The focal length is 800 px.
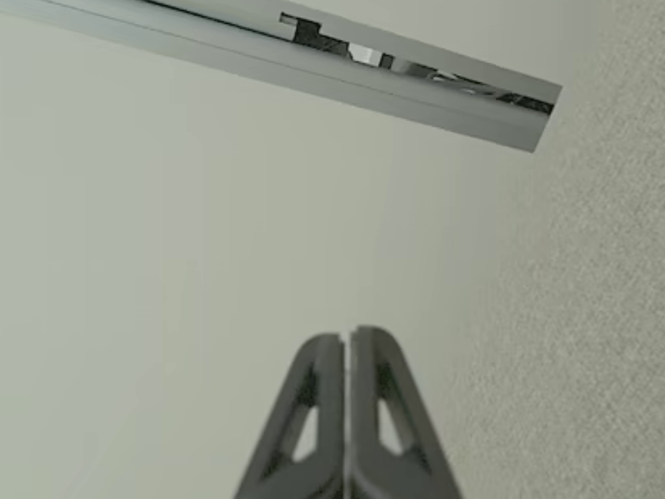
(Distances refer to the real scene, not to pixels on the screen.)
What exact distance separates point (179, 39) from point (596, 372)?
15.15 inches

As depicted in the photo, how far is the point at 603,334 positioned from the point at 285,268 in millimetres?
394

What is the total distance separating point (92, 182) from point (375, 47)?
0.784ft

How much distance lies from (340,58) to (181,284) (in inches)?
9.02

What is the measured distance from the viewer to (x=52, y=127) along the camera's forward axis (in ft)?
1.893

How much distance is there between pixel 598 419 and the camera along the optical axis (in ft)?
0.895

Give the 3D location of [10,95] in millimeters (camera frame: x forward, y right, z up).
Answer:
(562, -233, 111)

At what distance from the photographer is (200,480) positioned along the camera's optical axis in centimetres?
76.7

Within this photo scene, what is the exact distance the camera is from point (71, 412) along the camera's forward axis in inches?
28.15

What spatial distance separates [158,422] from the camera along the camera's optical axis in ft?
2.381

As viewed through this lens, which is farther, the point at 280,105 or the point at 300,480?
the point at 280,105

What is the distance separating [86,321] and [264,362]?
157mm

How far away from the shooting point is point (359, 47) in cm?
57.0

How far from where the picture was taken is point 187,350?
0.685 m

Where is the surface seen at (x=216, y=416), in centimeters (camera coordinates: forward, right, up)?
(72.5, -10.7, -15.3)

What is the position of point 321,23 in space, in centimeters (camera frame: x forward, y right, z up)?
(55.7, -0.9, 16.2)

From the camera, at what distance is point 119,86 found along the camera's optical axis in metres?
0.564

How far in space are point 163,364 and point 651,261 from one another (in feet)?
1.681

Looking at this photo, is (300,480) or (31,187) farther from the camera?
(31,187)

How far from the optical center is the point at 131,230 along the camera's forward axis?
625 mm
